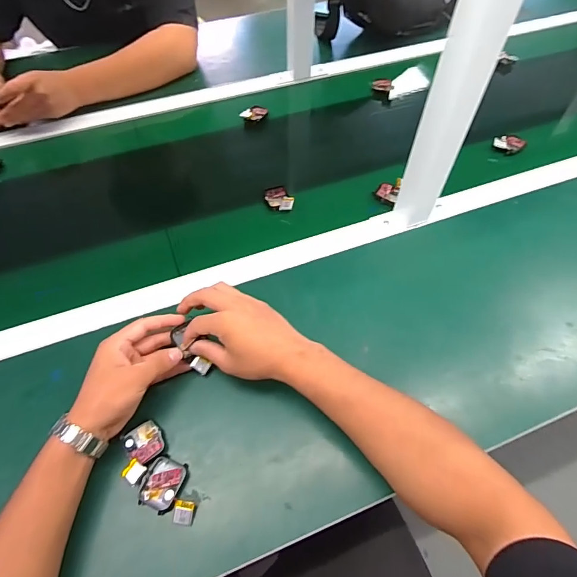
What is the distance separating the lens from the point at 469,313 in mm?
523

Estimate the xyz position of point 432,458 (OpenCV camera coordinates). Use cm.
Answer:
(12.6, 14.9, 33.9)

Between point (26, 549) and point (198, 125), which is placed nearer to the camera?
point (26, 549)

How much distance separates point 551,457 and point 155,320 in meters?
1.07

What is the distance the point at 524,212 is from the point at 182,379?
55.5 centimetres

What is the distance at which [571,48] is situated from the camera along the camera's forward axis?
3.389 ft

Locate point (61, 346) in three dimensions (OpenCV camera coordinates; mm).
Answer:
(-288, 74, 491)

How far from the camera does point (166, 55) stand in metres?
0.77

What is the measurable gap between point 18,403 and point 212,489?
0.26 meters

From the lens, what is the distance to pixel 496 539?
308mm

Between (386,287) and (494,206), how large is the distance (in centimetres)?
22.7

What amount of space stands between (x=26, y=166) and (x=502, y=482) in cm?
85.6

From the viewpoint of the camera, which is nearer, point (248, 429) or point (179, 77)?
point (248, 429)

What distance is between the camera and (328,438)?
40.5cm

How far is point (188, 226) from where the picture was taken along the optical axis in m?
0.57

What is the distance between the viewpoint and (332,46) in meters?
0.87

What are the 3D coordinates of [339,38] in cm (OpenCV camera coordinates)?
(11.5, -55.7, 86.1)

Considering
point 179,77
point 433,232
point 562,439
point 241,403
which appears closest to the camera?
point 241,403

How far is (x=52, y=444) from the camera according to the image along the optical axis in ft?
1.15

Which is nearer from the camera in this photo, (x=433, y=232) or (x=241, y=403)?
(x=241, y=403)

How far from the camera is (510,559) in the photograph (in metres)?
0.30

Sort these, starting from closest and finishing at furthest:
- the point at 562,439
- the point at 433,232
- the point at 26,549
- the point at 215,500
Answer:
the point at 26,549
the point at 215,500
the point at 433,232
the point at 562,439

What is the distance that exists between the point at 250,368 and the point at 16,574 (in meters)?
0.24
